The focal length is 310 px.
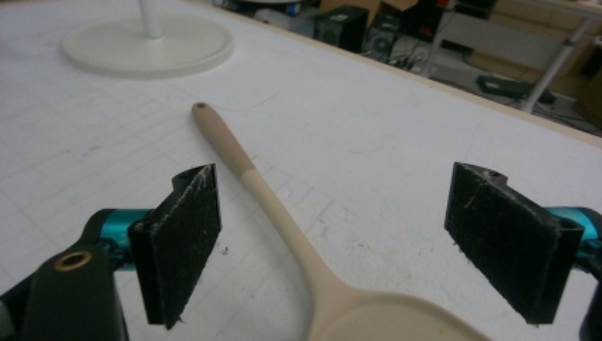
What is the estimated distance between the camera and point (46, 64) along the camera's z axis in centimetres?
35.0

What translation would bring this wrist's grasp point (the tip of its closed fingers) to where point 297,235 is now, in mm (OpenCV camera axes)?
(-11, 35, 85)

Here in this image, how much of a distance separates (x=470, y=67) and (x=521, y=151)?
7.742 feet

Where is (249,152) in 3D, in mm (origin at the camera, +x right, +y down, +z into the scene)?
(-45, -15, 268)

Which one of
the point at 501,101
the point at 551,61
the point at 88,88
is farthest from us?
the point at 501,101

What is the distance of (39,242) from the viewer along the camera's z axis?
0.608 feet

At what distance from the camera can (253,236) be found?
0.204m

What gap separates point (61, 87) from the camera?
31.7 centimetres

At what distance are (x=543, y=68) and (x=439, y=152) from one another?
68.56 inches

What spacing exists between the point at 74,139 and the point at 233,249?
0.177 m

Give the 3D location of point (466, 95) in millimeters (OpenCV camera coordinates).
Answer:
(242, -108, 448)

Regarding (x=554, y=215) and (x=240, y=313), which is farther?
(x=240, y=313)

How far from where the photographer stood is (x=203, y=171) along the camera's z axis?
0.092 m

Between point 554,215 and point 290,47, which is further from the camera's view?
point 290,47

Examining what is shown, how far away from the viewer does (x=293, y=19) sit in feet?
9.060

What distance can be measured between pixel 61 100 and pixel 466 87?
7.258ft

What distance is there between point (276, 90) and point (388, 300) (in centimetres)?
26.2

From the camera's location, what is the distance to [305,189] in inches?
9.50

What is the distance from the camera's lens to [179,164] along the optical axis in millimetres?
249

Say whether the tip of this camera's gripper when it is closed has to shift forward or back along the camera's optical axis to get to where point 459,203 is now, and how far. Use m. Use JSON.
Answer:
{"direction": "back", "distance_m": 0.020}

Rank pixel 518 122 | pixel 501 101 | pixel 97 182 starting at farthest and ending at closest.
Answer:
pixel 501 101 → pixel 518 122 → pixel 97 182

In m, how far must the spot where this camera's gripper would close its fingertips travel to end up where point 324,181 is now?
0.139

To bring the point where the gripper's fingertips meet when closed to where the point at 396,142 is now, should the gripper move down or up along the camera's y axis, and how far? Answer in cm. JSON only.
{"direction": "up", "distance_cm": 3.3}

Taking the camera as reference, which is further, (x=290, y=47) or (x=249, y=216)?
(x=290, y=47)

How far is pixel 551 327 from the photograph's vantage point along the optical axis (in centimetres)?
17.8

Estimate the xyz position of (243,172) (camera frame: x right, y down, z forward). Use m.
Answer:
(-0.043, 0.002, 0.233)
